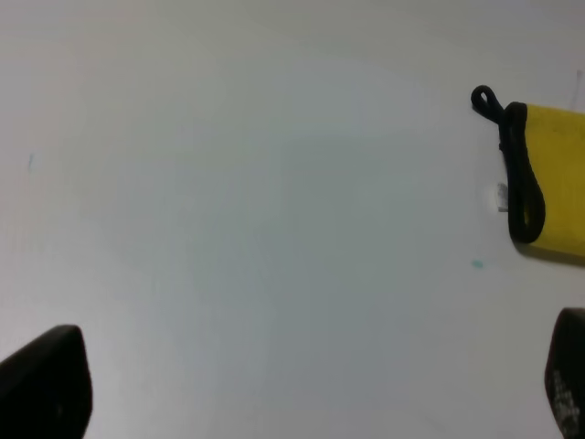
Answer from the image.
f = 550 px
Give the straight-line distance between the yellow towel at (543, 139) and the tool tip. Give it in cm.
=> Close to 39.1 cm.
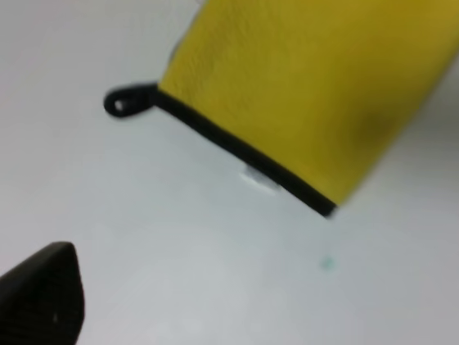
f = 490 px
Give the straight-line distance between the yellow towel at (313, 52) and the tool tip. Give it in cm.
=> Close to 17.9 cm.
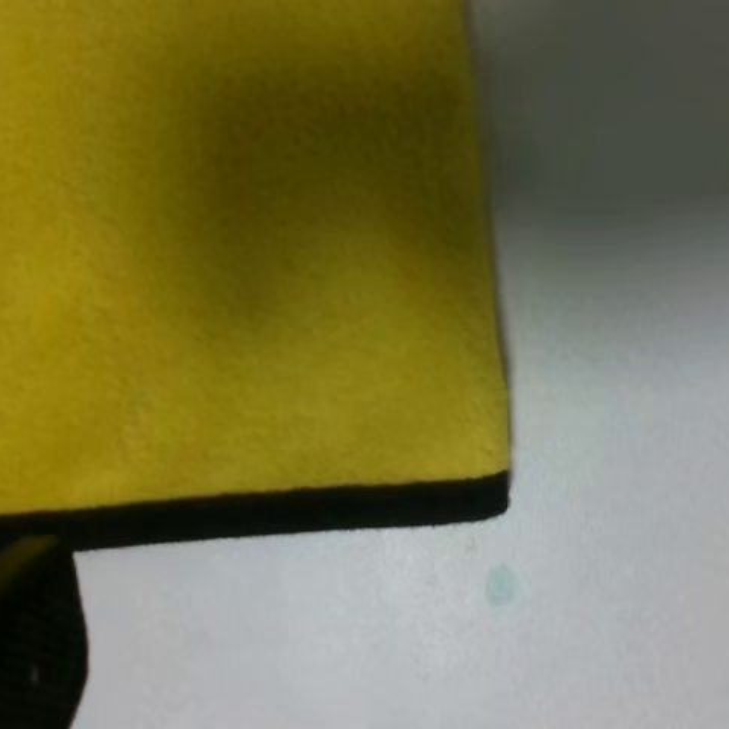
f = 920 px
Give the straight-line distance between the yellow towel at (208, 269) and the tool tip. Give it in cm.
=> Close to 8.4 cm.
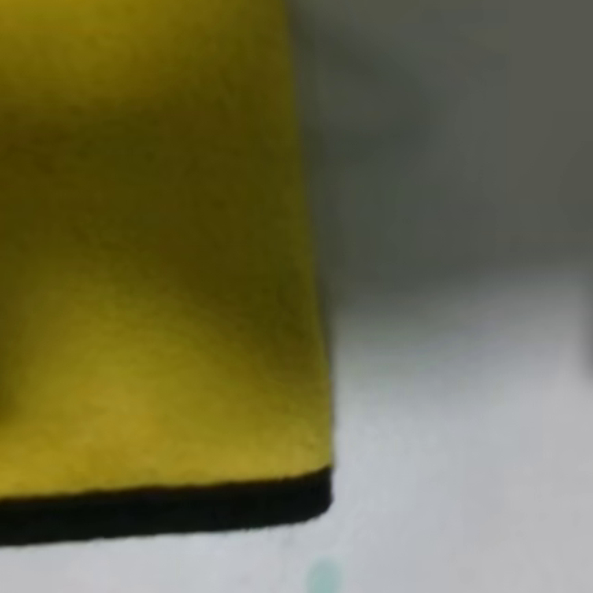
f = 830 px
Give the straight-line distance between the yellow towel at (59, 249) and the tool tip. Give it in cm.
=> Close to 4.9 cm.
